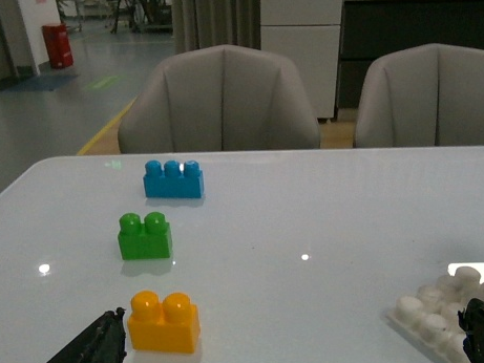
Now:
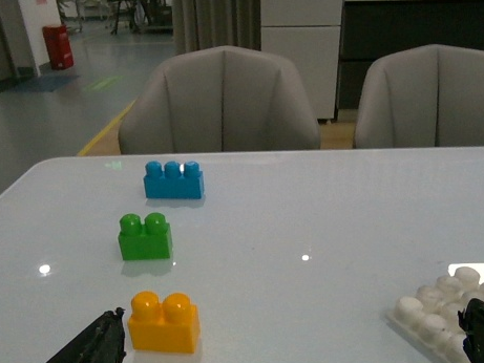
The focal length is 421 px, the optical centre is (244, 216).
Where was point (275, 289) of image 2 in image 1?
[275, 288]
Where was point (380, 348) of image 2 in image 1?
[380, 348]
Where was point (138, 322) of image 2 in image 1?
[138, 322]
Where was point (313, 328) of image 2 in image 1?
[313, 328]
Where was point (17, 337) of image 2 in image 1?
[16, 336]
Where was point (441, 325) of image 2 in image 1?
[442, 325]
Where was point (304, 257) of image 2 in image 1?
[304, 256]
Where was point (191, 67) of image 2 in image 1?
[191, 66]
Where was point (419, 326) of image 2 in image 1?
[420, 326]
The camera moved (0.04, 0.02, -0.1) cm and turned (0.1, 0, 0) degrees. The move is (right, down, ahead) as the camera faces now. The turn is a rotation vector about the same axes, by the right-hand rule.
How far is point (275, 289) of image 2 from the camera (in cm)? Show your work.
Same point in image 1: (275, 288)
Lens distortion: small
Corrected for the turn = (275, 288) rotated by (-0.1, 0, 0) degrees = (275, 289)
Disparity in x = 275 − 275 = 0 px, too small to triangulate
Depth by eye ≈ 50.1 cm
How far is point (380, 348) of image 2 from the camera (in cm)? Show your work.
Same point in image 1: (380, 348)
Lens distortion: small
Corrected for the turn = (380, 348) rotated by (-0.1, 0, 0) degrees = (380, 349)
Disparity in y = 349 − 348 = 1 px, too small to triangulate
Depth by eye ≈ 41.5 cm
